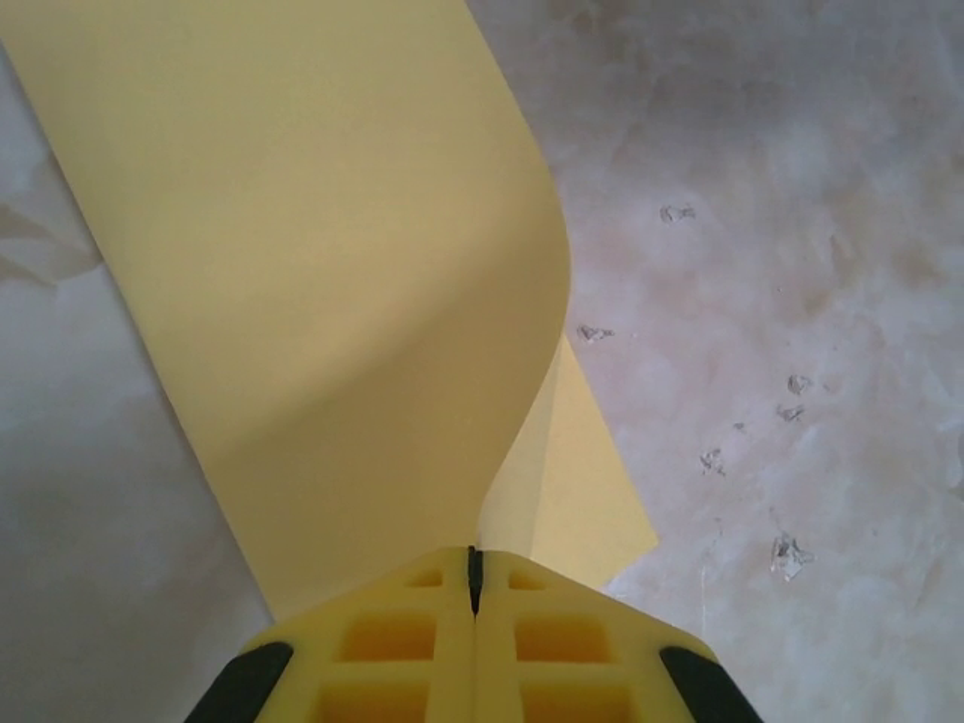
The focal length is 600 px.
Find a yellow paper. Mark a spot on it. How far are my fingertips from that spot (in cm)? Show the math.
Where the fingertips would meet: at (477, 582), depth ≈ 9.4 cm
Yellow paper: at (309, 181), depth ≈ 14.7 cm
Forward = object depth - fingertip depth = 14.7 - 9.4 = 5.3 cm
Right of the fingertips ≈ -4.1 cm
Down from the fingertips ≈ -8.0 cm
Straight-line distance = sqrt(forward^2 + right^2 + down^2) = sqrt(5.3^2 + (-4.1)^2 + (-8.0)^2) = 10.4 cm
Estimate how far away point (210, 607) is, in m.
0.125
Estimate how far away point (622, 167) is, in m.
0.185
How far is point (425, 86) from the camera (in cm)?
16.3
